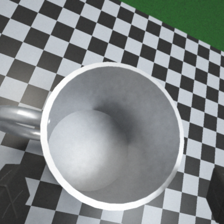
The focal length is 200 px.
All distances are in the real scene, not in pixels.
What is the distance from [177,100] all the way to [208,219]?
14.5 cm

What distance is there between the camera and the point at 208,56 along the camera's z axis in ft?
0.991

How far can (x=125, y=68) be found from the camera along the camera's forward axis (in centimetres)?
13.4

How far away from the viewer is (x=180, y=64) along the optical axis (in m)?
0.282

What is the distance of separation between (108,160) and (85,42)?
0.464 ft

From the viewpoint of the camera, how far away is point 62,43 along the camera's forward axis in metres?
0.238

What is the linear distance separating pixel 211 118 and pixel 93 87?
0.615 feet

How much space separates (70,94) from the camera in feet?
0.489

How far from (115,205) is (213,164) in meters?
0.192

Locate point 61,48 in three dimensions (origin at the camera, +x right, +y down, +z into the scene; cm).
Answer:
(-5.7, -7.3, 23.6)

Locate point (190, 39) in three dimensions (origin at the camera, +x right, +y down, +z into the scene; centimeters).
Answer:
(11.9, -10.9, 30.1)

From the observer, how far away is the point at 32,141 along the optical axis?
0.200 meters

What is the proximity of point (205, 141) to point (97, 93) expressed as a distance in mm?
166

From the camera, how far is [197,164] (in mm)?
244

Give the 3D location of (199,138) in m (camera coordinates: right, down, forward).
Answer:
(0.112, 0.034, 0.255)

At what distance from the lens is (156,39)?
0.922 ft

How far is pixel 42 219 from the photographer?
18.5 centimetres

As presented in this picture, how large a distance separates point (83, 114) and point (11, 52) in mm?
98
